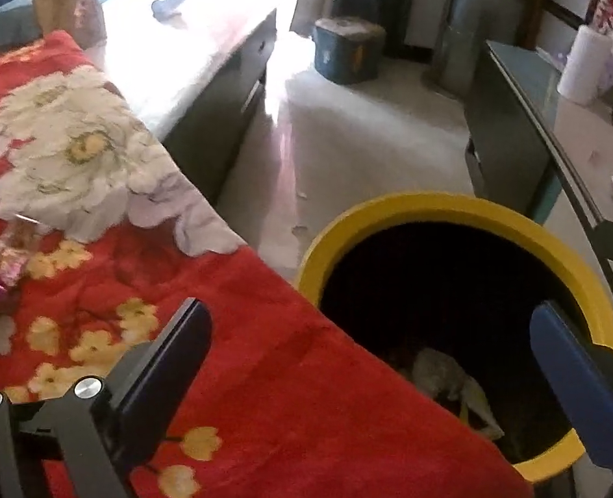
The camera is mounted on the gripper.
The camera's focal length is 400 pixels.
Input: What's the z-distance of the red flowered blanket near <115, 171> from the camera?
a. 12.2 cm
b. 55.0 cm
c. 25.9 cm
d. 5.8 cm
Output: c. 25.9 cm
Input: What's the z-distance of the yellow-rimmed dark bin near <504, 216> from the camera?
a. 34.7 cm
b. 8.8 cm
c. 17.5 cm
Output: a. 34.7 cm
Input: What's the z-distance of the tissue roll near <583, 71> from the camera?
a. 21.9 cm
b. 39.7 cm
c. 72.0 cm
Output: c. 72.0 cm
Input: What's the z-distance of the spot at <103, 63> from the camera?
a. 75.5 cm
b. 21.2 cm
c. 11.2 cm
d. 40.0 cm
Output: a. 75.5 cm
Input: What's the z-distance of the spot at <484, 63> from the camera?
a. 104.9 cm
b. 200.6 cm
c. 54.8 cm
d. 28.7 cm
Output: a. 104.9 cm
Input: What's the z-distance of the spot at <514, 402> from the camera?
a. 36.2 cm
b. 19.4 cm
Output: a. 36.2 cm
